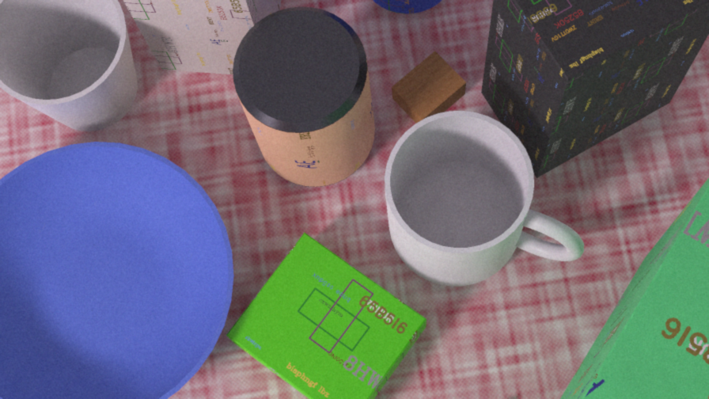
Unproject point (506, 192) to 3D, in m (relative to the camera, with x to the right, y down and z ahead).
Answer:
(0.093, -0.004, 0.714)

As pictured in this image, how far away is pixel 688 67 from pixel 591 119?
0.067 meters

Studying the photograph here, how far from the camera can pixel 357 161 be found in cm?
70.9

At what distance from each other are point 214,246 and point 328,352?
0.094 metres

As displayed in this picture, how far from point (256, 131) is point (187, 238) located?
93 mm

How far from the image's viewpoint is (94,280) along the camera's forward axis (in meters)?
0.713

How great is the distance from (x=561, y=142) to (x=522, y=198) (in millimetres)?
40

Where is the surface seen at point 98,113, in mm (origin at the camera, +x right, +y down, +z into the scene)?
(-156, -52, 709)

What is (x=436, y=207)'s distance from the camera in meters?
0.714

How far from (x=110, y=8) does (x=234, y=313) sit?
198mm

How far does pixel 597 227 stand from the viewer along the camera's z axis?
0.709 metres

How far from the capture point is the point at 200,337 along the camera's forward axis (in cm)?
68.1

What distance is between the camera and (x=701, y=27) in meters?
0.607

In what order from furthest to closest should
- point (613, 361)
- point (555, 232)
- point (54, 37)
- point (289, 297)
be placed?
1. point (54, 37)
2. point (289, 297)
3. point (555, 232)
4. point (613, 361)

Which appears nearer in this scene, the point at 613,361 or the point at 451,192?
the point at 613,361

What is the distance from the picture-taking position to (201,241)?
2.301 ft

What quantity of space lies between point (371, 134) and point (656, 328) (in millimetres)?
264

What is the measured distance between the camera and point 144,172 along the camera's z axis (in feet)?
2.322

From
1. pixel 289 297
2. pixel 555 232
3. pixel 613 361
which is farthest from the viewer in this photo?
pixel 289 297

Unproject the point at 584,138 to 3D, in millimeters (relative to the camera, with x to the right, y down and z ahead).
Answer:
(137, -36, 690)

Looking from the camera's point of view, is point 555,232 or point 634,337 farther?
point 555,232

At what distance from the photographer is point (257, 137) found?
676 mm
